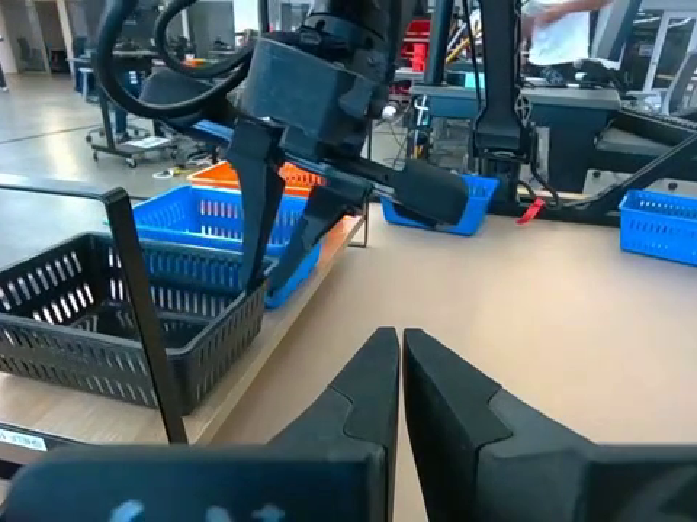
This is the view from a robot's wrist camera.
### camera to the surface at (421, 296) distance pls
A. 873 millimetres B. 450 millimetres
B. 450 millimetres

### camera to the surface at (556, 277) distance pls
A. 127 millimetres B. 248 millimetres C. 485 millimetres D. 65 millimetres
C. 485 millimetres

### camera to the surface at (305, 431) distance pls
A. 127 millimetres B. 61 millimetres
B. 61 millimetres

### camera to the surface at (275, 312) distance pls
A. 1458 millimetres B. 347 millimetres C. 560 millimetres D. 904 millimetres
B. 347 millimetres

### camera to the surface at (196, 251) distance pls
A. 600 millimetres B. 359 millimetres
B. 359 millimetres

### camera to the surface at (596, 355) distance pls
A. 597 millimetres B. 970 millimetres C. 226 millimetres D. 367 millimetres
D. 367 millimetres

